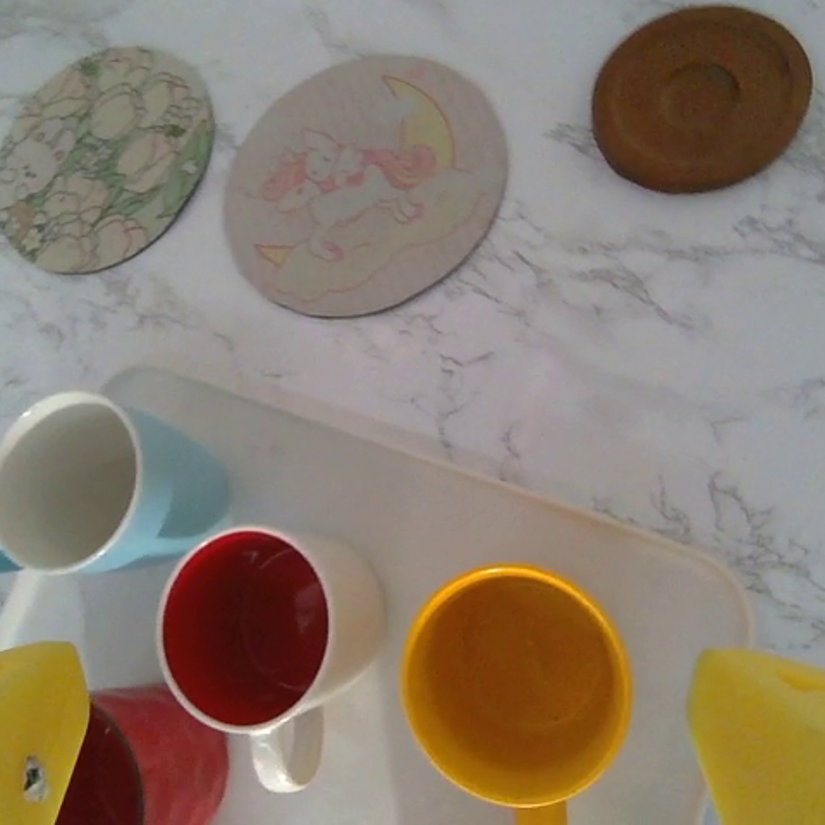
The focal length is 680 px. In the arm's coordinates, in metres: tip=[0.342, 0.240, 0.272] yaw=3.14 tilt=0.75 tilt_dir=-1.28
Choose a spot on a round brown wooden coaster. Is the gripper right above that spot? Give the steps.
Round brown wooden coaster: pixel (702, 98)
Going straight down, the gripper lands at: (522, 631)
Gap right in the picture ≈ 0.111 m
Gap up in the picture ≈ 0.276 m
Picture right, in the arm's axes = (cos(yaw), sin(yaw)) = (cos(3.14), sin(3.14)) = (-1.000, 0.002)
Picture up, in the arm's axes = (-sin(yaw), cos(yaw)) = (-0.002, -1.000)
Move = gap right * picture right + gap up * picture up = 0.111 * (-1.000, 0.002) + 0.276 * (-0.002, -1.000) = (-0.112, -0.276) m
Goal = tip + move = (0.342, 0.240) + (-0.112, -0.276) = (0.230, -0.036) m
Distance to move = sqrt((-0.112)^2 + (-0.276)^2) = 0.298 m
Lined up (within 0.02 m)? 0.298 >= 0.02, so no
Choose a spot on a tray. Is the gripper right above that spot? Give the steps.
Tray: pixel (427, 519)
Going straight down, the gripper lands at: (522, 631)
Gap right in the picture ≈ -0.047 m
Gap up in the picture ≈ 0.055 m
Picture right, in the arm's axes = (cos(yaw), sin(yaw)) = (cos(3.14), sin(3.14)) = (-1.000, 0.002)
Picture up, in the arm's axes = (-sin(yaw), cos(yaw)) = (-0.002, -1.000)
Move = gap right * picture right + gap up * picture up = -0.047 * (-1.000, 0.002) + 0.055 * (-0.002, -1.000) = (0.047, -0.055) m
Goal = tip + move = (0.342, 0.240) + (0.047, -0.055) = (0.389, 0.185) m
Distance to move = sqrt(0.047^2 + (-0.055)^2) = 0.072 m
Lined up (within 0.02 m)? 0.072 >= 0.02, so no
